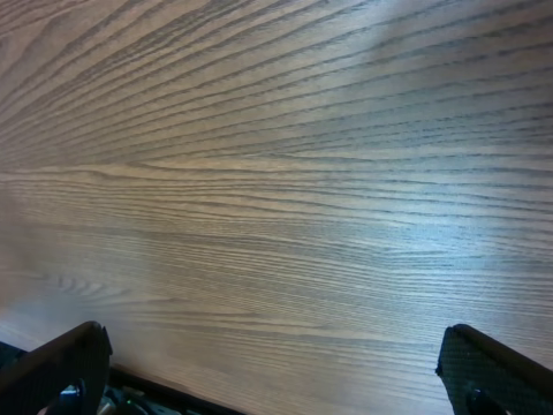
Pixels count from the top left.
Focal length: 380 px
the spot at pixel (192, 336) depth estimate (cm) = 44.0
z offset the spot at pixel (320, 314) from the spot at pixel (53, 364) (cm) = 24.9
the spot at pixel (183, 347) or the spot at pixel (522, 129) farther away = spot at pixel (183, 347)
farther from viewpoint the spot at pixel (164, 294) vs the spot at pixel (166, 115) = spot at pixel (164, 294)
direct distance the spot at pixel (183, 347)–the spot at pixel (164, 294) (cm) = 9.3
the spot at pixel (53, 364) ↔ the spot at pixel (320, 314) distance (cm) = 26.9
